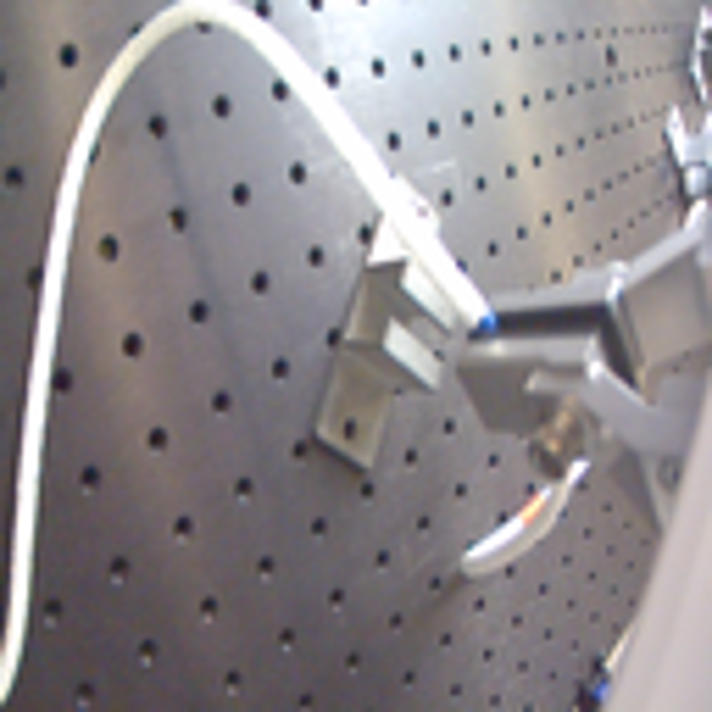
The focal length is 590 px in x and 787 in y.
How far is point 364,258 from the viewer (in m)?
0.232

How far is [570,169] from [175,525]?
0.851 feet

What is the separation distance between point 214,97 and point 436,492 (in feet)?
0.516

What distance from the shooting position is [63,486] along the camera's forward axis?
0.164 meters

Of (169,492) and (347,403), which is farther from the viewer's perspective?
(347,403)

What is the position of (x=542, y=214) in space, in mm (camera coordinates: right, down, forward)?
(98, -60, 304)

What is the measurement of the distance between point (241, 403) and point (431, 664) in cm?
13.6

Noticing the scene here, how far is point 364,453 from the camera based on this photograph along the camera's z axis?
0.230 meters

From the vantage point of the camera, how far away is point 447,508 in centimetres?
26.4

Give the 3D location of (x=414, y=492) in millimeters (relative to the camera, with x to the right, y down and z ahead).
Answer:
(23, 43, 251)

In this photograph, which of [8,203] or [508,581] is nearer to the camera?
[8,203]

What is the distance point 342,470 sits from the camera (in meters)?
0.228

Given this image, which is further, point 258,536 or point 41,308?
point 258,536

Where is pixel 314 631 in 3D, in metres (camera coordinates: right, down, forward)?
(-0.019, 0.080, 0.221)

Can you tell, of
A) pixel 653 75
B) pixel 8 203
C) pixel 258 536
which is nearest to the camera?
pixel 8 203

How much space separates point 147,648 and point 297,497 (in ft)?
0.229

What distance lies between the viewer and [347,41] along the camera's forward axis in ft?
0.739

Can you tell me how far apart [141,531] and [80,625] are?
32mm

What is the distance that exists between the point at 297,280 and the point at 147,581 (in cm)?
9.7

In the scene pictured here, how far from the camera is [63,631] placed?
16.3 centimetres

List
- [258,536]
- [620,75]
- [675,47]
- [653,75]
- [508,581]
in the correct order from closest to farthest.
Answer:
[258,536], [508,581], [620,75], [653,75], [675,47]

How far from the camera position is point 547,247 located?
0.307 meters

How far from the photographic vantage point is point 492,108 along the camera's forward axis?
0.279 meters
